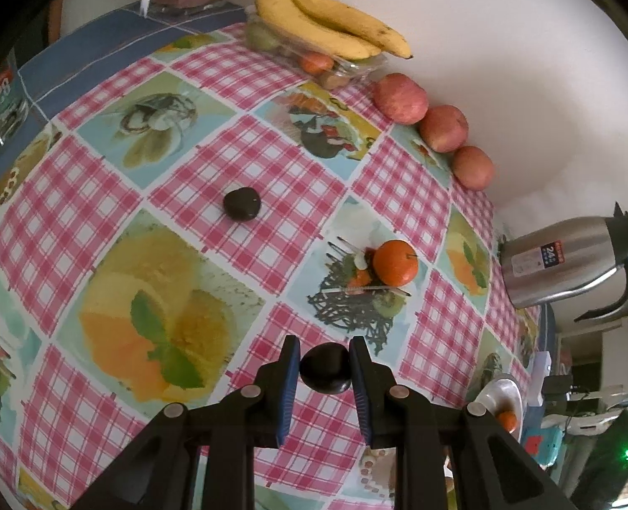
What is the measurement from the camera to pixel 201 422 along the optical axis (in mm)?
59

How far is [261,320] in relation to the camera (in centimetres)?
16.8

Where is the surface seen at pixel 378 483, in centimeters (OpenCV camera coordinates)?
(5.8, 20.6, 15.8)

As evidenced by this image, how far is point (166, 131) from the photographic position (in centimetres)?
17.5

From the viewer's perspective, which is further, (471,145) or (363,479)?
(471,145)

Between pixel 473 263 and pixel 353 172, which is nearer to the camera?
pixel 353 172

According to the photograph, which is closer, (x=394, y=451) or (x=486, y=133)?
(x=394, y=451)

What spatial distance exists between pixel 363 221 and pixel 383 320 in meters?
0.091

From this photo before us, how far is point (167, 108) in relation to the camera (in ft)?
0.594

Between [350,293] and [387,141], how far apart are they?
0.203 meters

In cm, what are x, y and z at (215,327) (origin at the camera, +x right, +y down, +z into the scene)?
(-6.4, 4.6, 15.4)

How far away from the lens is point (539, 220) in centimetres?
36.8

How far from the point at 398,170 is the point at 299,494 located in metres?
0.336

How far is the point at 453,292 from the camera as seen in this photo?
265 millimetres

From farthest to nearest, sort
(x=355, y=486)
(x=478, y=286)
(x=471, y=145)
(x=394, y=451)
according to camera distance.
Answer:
(x=471, y=145) → (x=478, y=286) → (x=394, y=451) → (x=355, y=486)

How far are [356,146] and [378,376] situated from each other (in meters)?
0.241

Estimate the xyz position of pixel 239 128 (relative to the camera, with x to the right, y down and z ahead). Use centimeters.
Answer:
(-6.7, -11.5, 20.6)

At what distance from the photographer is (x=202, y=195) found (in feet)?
0.576

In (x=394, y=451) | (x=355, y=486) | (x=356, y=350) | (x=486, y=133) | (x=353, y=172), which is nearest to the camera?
(x=356, y=350)

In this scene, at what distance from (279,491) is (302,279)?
167 millimetres

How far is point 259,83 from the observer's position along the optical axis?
232mm

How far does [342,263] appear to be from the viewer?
0.210m

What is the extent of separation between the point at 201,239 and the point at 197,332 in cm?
6.3
